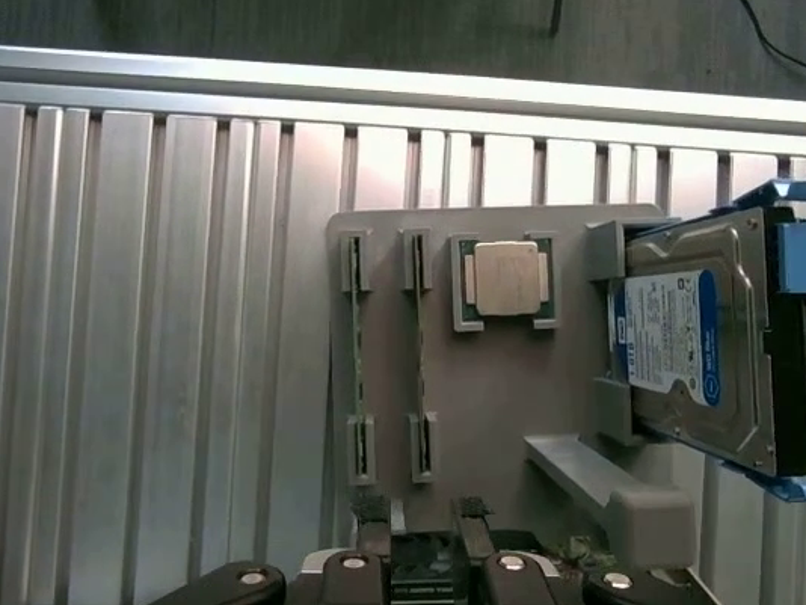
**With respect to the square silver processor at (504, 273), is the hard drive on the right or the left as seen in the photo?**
right

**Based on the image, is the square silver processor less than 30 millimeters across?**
no

